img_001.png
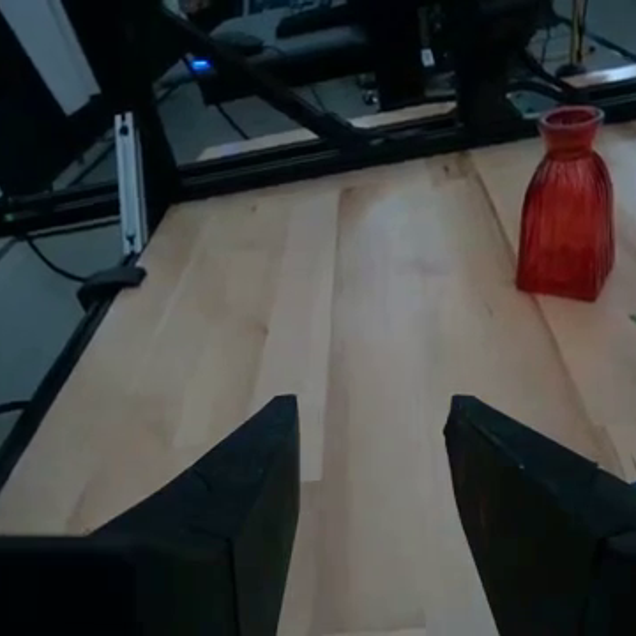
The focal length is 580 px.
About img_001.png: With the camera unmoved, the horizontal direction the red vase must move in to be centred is left.
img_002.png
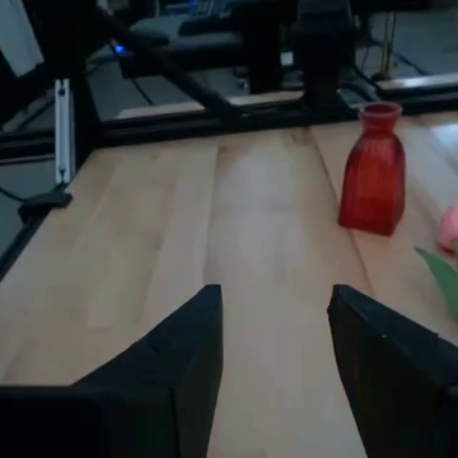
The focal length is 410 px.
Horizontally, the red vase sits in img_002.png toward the right.
